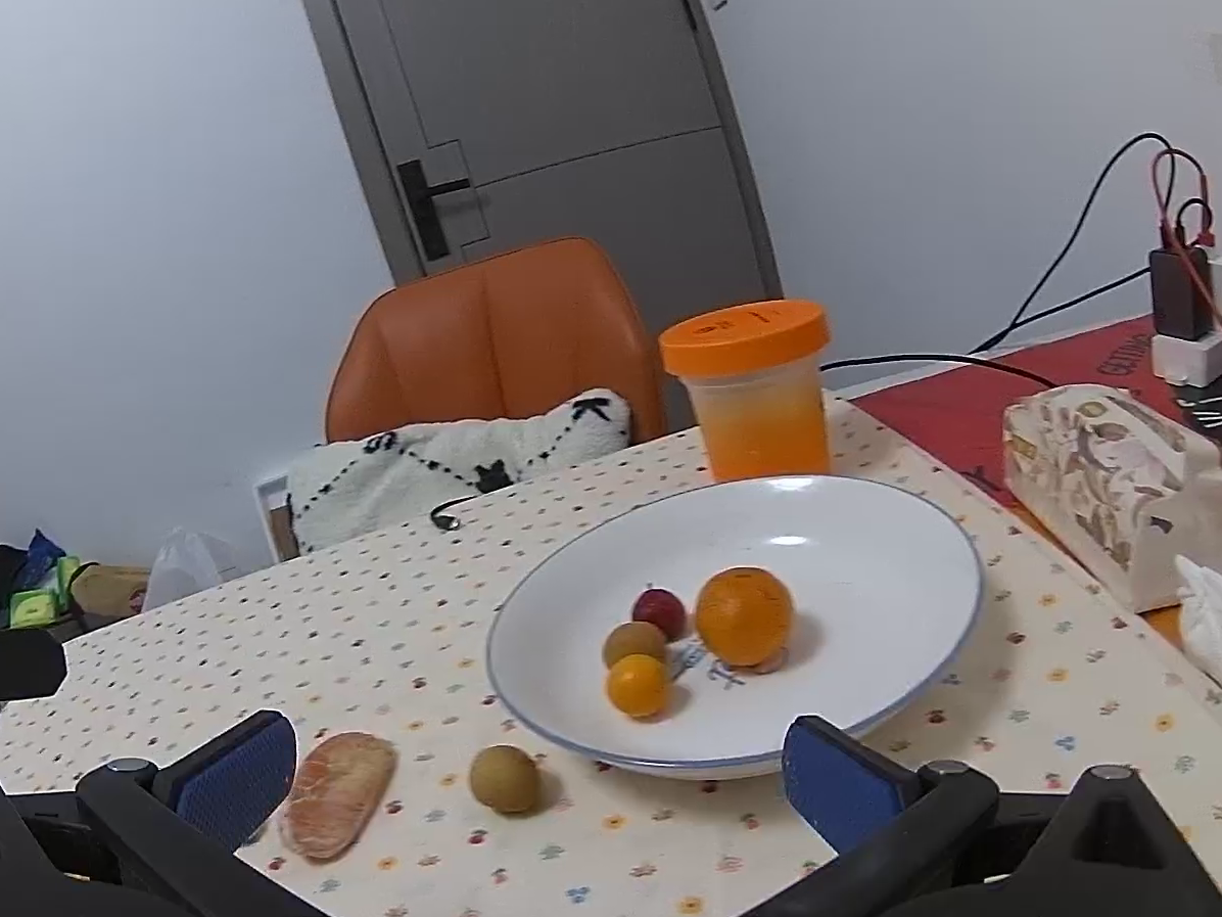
> If the photo were rotated 180 degrees, which side would the white plate near (871, 556) end up on, right or left?
Left
> Where should a robot be, right or left of the white plate near (871, 556), to pull it away from the side edge of the picture it's nearest?
Left
